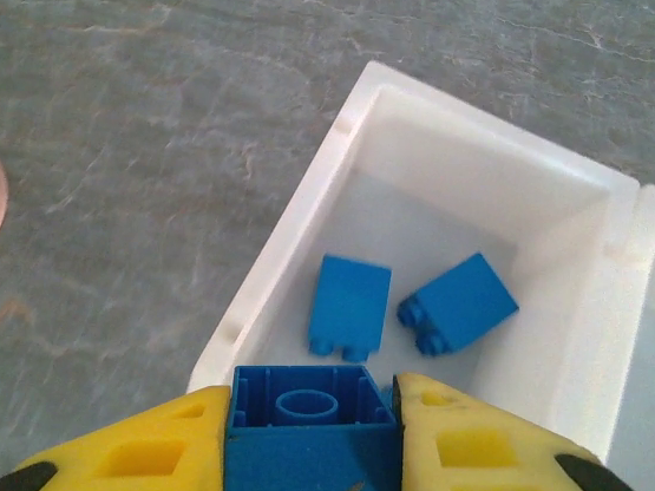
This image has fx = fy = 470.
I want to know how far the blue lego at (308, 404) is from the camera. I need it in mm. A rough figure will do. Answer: 96 millimeters
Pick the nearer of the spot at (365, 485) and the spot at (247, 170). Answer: the spot at (365, 485)
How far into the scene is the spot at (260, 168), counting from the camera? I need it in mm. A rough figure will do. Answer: 258 millimeters
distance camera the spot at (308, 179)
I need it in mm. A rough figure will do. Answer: 174 millimeters
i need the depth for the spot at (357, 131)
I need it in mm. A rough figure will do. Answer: 182 millimeters
